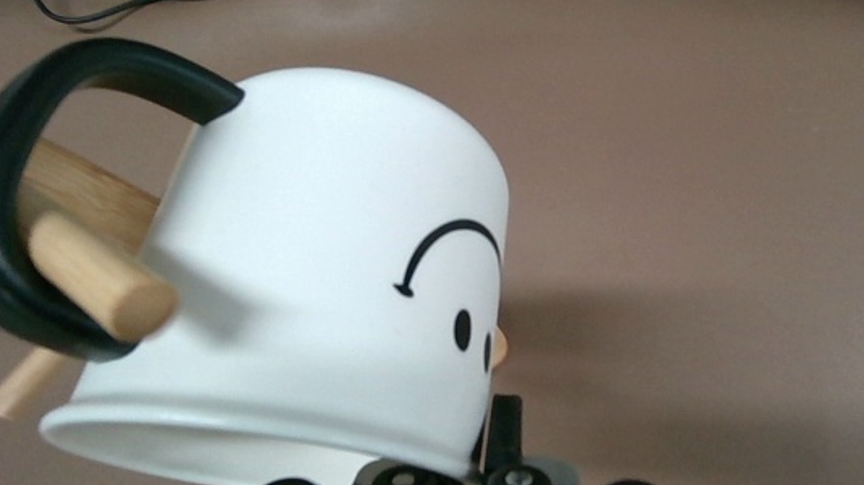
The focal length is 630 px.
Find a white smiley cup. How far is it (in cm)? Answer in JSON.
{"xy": [328, 231], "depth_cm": 14.1}
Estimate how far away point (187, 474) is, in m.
0.17
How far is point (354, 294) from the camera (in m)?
0.14
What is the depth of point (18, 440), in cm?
42.2
